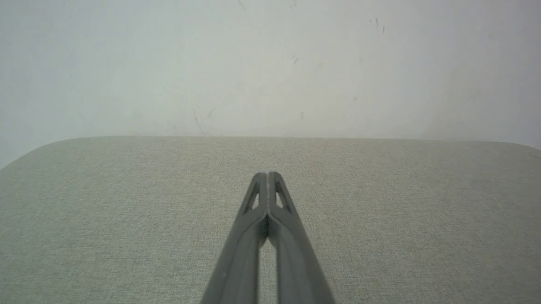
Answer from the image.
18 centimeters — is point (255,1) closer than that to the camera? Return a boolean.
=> false
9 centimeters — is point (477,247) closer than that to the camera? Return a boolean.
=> false
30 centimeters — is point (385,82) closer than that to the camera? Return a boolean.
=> false
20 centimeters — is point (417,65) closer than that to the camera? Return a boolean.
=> false
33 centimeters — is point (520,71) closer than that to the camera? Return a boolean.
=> false
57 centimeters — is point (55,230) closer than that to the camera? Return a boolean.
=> true
